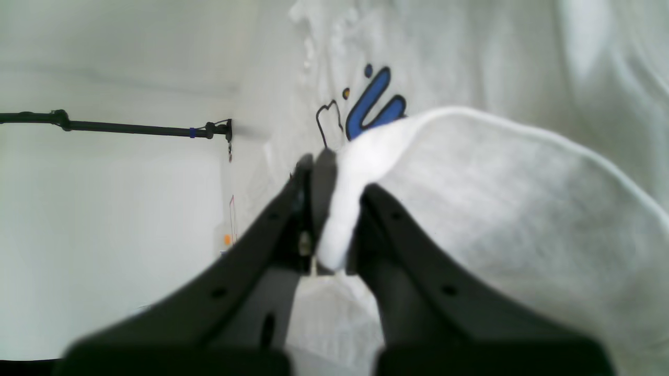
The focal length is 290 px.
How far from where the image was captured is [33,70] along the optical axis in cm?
79.1

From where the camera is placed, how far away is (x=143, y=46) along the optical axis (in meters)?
0.815

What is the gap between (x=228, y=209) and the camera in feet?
3.458

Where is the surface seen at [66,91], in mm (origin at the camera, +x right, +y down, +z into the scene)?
(-814, -295, 856)

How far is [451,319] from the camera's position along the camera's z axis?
0.051 metres

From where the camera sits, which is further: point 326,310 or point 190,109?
point 190,109

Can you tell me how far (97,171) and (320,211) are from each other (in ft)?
3.925

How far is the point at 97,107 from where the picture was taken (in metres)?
0.914

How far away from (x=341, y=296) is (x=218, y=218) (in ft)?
3.015

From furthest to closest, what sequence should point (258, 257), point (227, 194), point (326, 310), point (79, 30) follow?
point (227, 194), point (79, 30), point (326, 310), point (258, 257)

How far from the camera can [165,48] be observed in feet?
2.723

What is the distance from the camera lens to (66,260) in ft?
3.013

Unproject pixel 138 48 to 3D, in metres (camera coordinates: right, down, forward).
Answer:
(-0.563, -0.403, 0.815)

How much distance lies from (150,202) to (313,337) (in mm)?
934

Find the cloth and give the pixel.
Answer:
(496,210)

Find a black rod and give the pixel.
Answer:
(105,126)

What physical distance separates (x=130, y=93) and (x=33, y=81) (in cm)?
24.0

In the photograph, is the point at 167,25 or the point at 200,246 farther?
the point at 200,246

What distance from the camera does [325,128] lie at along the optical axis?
0.341 metres
